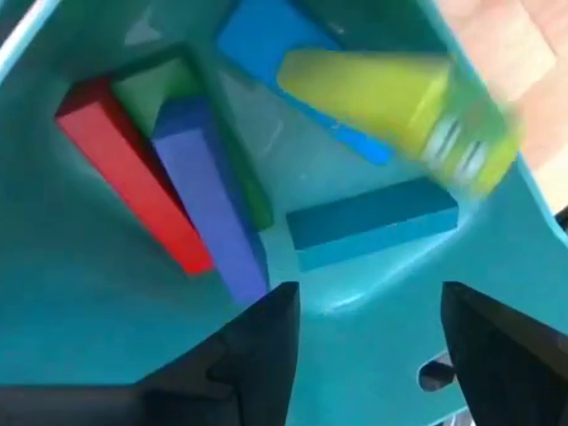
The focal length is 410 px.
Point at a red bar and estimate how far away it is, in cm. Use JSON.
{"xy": [92, 119], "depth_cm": 11.9}
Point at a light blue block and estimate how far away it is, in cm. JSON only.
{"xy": [344, 228], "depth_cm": 18.2}
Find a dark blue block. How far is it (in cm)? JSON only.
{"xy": [190, 150], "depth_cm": 11.9}
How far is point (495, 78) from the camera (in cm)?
16.9
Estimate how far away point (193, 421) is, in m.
0.044
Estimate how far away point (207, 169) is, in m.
0.125
